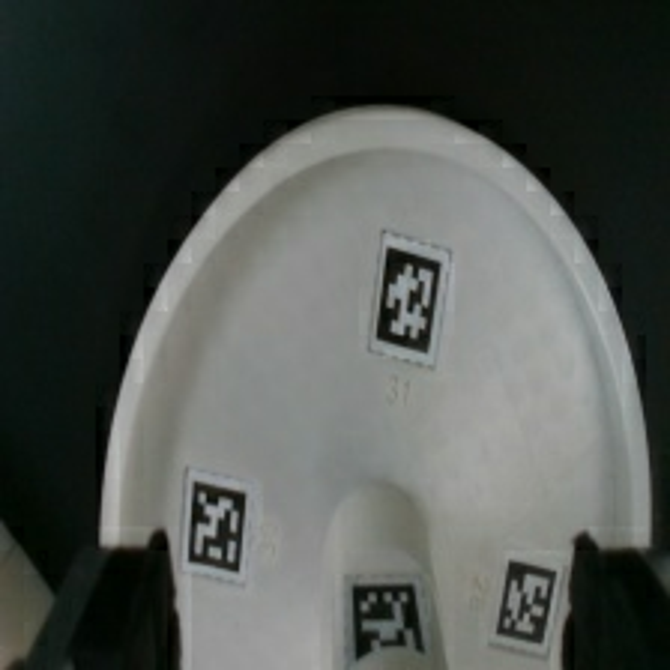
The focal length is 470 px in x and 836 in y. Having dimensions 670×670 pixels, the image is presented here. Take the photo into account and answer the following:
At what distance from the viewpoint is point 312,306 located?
170 mm

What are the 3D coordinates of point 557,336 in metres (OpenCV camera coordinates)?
(0.081, 0.002, 0.175)

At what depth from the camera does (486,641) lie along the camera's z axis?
197mm

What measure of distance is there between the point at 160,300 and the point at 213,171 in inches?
1.21

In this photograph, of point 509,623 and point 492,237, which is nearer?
point 492,237

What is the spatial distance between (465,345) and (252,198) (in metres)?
0.083

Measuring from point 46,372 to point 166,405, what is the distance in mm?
45

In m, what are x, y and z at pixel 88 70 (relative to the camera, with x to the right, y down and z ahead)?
(-0.083, -0.048, 0.157)

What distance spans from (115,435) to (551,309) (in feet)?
0.515

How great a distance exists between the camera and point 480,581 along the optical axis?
0.192 metres

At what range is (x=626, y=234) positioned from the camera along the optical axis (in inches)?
6.84

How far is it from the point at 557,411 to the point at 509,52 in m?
0.077

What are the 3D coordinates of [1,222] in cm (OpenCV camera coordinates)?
(-11.8, -2.1, 16.5)

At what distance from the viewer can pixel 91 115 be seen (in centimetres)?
16.0

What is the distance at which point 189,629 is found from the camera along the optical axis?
191 mm

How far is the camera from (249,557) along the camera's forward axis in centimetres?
18.7

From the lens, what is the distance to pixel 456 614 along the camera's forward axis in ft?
0.639

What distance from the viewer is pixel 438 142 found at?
0.154 metres

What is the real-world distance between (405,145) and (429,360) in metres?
0.047

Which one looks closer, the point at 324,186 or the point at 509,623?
the point at 324,186
